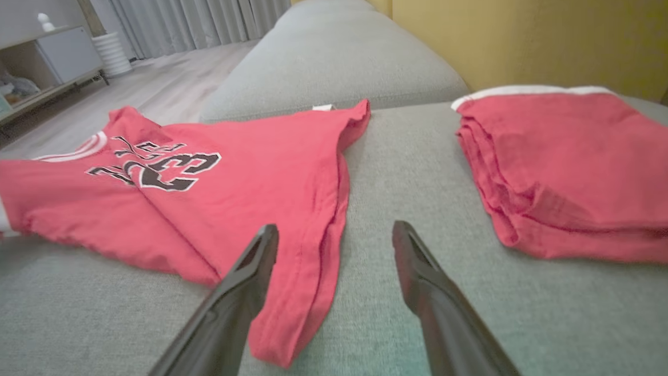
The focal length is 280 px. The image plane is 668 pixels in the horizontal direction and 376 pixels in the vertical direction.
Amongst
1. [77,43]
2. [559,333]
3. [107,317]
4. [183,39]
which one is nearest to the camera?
[559,333]

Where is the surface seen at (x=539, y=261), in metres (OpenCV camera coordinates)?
(0.118, 0.042, 0.158)

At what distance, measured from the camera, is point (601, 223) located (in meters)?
0.15

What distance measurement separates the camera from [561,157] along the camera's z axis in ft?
0.59

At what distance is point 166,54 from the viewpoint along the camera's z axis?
3349mm

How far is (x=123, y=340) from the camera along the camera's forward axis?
0.15 metres

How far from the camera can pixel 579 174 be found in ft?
0.56

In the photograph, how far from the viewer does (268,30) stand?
10.761ft

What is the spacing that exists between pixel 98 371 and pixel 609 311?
0.27 m

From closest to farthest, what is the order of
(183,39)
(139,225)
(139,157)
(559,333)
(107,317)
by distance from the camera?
(559,333) < (107,317) < (139,225) < (139,157) < (183,39)

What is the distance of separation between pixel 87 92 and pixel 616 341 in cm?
336.8

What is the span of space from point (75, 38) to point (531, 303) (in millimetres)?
3203

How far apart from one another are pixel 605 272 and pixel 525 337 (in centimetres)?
6.6

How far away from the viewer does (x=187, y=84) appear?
6.962 ft

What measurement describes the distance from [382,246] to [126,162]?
0.28 metres

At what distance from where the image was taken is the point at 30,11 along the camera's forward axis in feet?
6.99

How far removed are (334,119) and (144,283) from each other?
0.25 meters

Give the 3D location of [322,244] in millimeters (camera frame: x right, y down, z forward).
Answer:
(-7, 35, 174)

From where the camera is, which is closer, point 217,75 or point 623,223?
point 623,223

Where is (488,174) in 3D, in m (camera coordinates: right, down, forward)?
(0.111, -0.009, 0.204)

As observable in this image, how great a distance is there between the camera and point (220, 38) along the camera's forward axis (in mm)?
3303

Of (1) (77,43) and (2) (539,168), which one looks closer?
(2) (539,168)

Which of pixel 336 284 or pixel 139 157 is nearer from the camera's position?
pixel 336 284
